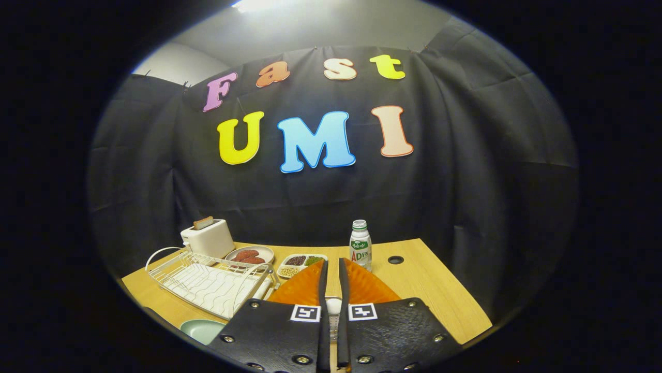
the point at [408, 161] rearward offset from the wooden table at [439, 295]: 0.441 metres
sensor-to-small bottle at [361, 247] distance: 0.410 metres
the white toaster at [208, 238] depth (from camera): 0.477 metres
